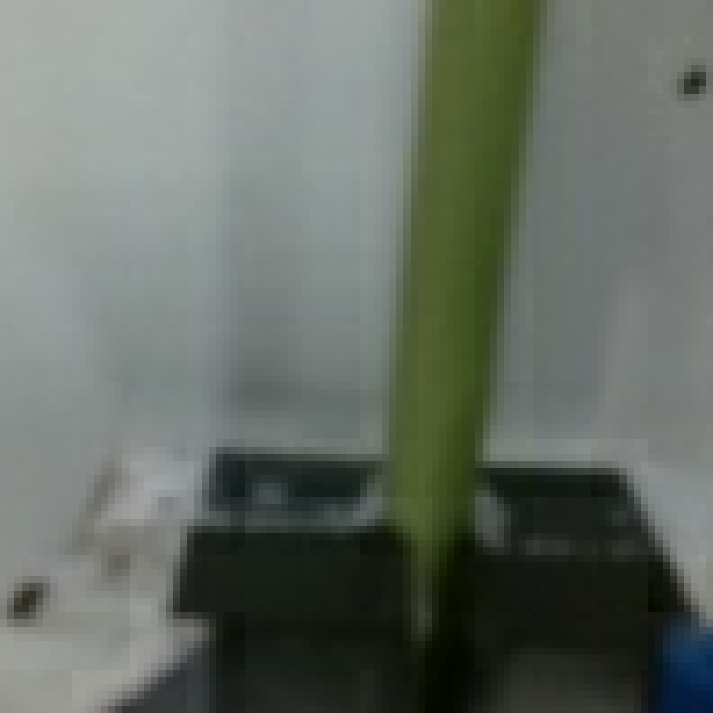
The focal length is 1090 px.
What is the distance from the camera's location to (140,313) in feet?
0.23

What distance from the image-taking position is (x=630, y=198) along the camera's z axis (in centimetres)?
6.8

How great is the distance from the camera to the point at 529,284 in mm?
70

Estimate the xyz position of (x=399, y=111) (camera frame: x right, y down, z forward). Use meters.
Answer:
(0.003, -0.014, 0.064)

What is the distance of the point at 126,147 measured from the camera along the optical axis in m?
0.07

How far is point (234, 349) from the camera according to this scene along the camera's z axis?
7.1 centimetres

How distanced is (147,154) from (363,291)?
0.051ft

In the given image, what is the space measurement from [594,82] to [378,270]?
0.056 feet

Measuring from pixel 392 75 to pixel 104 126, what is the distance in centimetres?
1.7

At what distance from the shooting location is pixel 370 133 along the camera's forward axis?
65mm

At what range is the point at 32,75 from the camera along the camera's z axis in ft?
0.21

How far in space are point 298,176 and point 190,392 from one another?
0.02 metres

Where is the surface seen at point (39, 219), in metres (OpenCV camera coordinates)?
(-0.019, -0.008, 0.068)

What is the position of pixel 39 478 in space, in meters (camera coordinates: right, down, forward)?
(-0.021, 0.008, 0.074)

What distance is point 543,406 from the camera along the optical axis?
0.240 ft

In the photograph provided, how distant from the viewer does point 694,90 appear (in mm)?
66

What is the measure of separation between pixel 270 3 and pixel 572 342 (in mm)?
28
